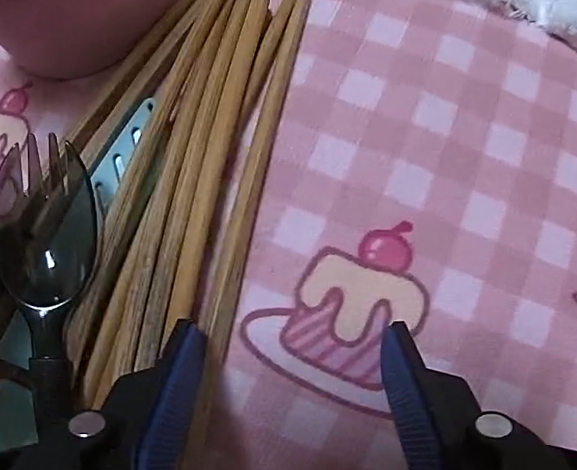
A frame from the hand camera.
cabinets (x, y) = not in the image
the dark fork z distance from camera = 12.5cm
chopsticks pixel = column 211, row 170
pixel column 435, row 147 camera depth = 13.8cm
